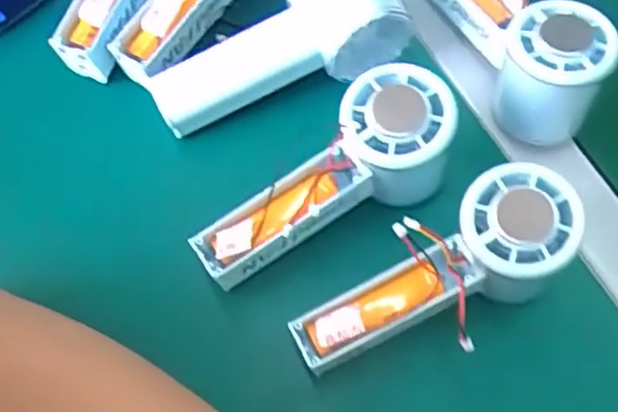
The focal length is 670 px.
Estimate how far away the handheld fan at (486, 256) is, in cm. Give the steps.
Opposite edges: (299, 351), (579, 196)
Physical size ≈ 16.5 cm
Apparent size = √((579 - 299)² + (351 - 196)²) = 320 px
Depth = focal length · physical size / apparent size = 670 · 16.5 / 320 = 34.5 cm
